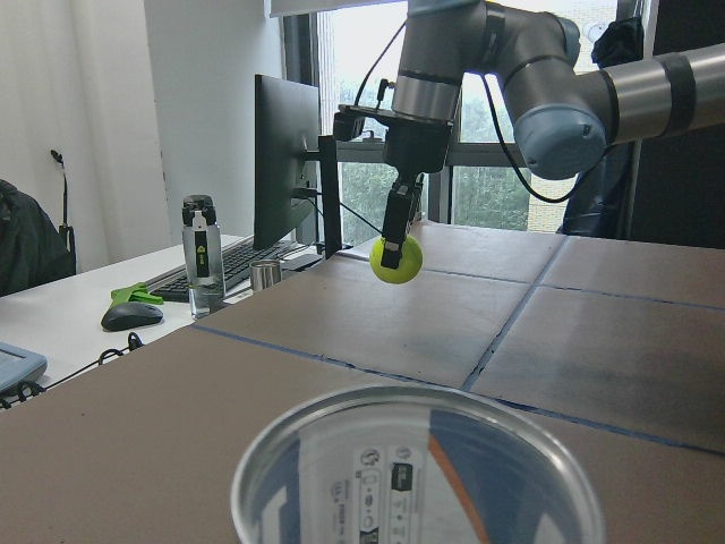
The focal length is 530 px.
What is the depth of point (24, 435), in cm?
48.9
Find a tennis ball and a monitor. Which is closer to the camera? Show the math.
Tennis ball: pixel (411, 255), depth: about 63.7 cm
Monitor: pixel (286, 104), depth: about 105.1 cm
Depths: 63.7 < 105.1
Closer: tennis ball
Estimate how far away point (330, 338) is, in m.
0.69
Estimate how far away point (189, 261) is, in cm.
97.4
